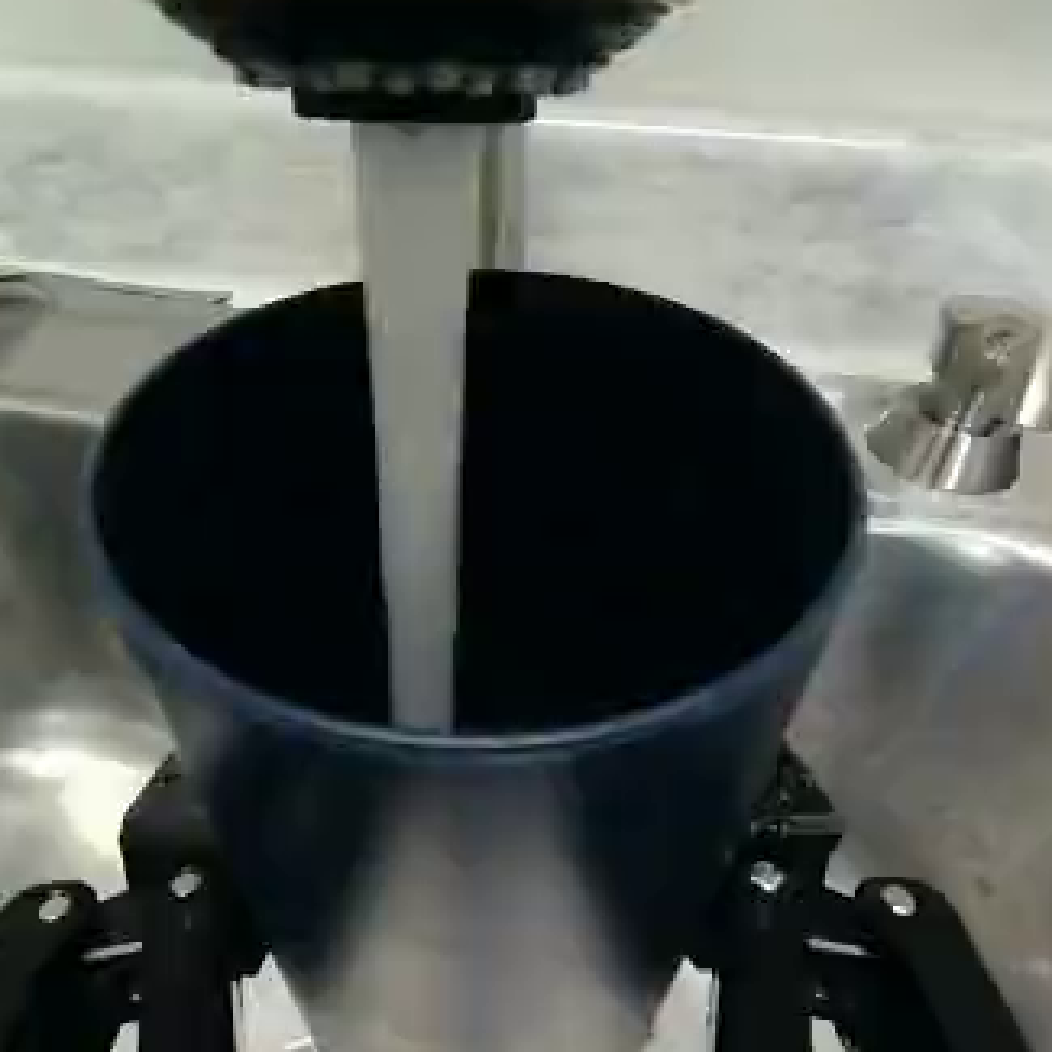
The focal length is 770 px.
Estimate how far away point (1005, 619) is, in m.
0.275
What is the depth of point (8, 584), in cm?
38.1
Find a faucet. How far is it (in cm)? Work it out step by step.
Location: (953, 432)
Edge pixels: (930, 485), (1033, 309)
Size in pixels = √((1033 − 930)² + (485 − 309)²) = 204 px
Physical size ≈ 7.1 cm
Distance = focal length × physical size / size in pixels = 770 × 7.1 / 204 = 26.8 cm
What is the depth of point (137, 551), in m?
0.093
